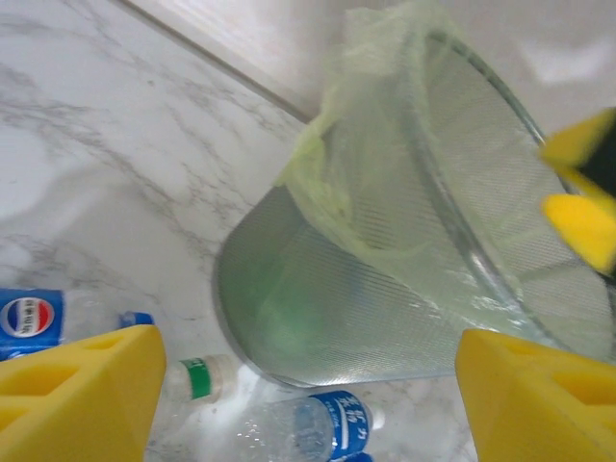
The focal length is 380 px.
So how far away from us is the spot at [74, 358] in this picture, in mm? Approximately 74mm.
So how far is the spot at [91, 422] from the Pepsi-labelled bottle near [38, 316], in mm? It's about 227mm.
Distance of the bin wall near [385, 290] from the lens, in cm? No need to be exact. Close to 22cm.
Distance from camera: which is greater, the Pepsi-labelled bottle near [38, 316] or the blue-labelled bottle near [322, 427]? That would be the blue-labelled bottle.
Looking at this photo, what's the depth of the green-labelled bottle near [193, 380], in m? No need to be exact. Looks like 0.30m.
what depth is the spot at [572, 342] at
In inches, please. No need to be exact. 10in from the camera.
